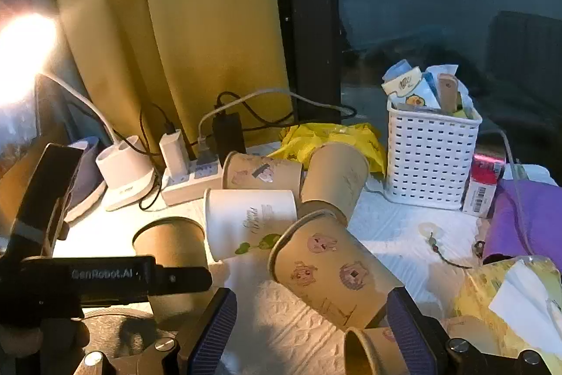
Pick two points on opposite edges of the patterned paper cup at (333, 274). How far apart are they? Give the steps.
True span ≈ 5.7 cm
Edge pixels: (310, 305), (358, 241)
Span in pixels = √((358 − 310)² + (305 − 241)²) = 80 px
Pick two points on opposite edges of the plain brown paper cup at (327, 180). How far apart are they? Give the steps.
True span ≈ 6.1 cm
Edge pixels: (306, 174), (361, 190)
Span in pixels = √((361 − 306)² + (190 − 174)²) = 57 px
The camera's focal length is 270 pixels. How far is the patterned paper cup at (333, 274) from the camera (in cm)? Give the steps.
Depth = focal length × true span ÷ span in pixels = 270 × 5.7 ÷ 80 = 19.2 cm
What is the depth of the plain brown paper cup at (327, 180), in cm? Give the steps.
Depth = focal length × true span ÷ span in pixels = 270 × 6.1 ÷ 57 = 28.9 cm
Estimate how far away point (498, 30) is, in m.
0.294
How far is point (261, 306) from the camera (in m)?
0.223
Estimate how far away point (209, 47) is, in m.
0.279
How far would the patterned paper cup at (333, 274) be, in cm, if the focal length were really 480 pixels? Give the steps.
Depth = focal length × true span ÷ span in pixels = 480 × 5.7 ÷ 80 = 34.2 cm
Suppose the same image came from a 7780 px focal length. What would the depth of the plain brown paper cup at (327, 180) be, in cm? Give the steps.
Depth = focal length × true span ÷ span in pixels = 7780 × 6.1 ÷ 57 = 832.6 cm
